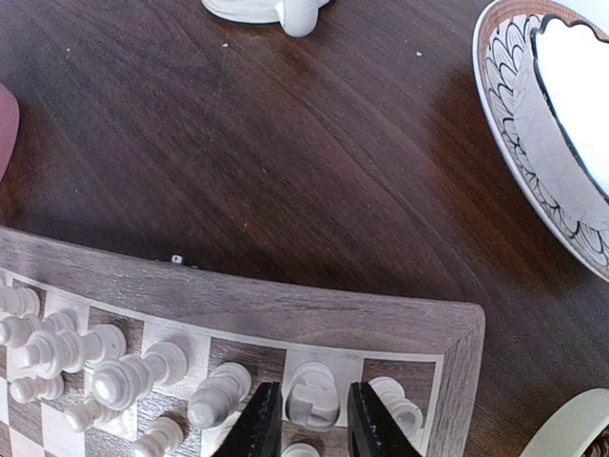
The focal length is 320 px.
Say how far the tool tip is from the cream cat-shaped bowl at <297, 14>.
16.7 centimeters
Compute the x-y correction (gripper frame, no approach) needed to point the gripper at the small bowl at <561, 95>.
right: 12.2 centimeters; up: 9.9 centimeters
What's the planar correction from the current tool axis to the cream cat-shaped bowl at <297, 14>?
left: 0.8 centimeters; up: 12.8 centimeters
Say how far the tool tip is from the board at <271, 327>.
3.7 centimeters
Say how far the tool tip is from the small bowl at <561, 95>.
17.2 centimeters
